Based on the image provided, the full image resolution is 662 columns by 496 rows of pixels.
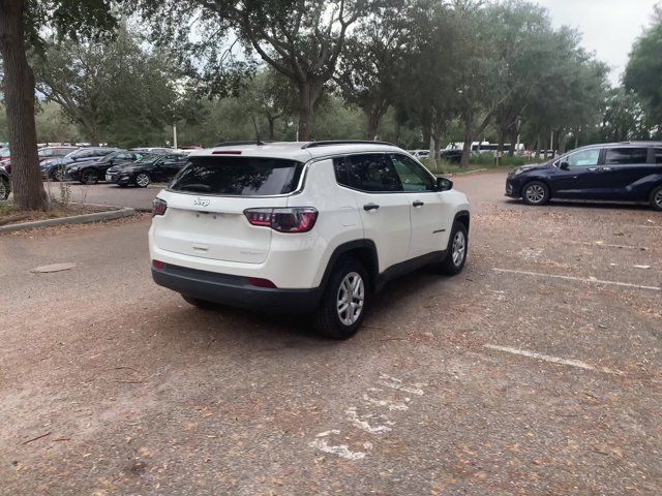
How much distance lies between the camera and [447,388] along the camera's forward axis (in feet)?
12.7

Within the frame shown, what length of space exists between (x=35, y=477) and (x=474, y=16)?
27461 mm

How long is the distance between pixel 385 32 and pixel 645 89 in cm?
1241

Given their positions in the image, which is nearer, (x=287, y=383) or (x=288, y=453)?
(x=288, y=453)

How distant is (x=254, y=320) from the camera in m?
5.21

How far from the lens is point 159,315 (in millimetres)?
5379

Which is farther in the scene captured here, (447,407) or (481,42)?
(481,42)

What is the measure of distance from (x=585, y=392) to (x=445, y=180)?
3168 mm

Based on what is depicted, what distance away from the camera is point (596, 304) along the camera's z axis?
586 cm

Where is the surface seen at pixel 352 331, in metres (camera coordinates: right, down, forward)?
(0.19, 0.74, 4.80)

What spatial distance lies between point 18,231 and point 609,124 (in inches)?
3107

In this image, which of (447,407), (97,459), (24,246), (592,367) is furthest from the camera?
(24,246)

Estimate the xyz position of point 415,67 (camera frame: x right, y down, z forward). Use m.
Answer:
(3.71, -7.95, 23.70)

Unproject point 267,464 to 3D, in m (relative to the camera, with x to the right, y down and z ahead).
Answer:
(-0.35, 1.19, 2.95)

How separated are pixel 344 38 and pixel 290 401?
2188 centimetres

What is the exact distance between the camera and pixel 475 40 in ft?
81.8

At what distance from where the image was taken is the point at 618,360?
4.38 m

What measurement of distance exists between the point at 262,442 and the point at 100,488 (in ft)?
2.88

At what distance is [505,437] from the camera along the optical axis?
3.25 m

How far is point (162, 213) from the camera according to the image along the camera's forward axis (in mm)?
4852

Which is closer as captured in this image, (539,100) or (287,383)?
(287,383)

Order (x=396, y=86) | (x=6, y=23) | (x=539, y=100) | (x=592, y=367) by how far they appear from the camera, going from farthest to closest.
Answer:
(x=539, y=100), (x=396, y=86), (x=6, y=23), (x=592, y=367)

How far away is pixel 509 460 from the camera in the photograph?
3.02 meters
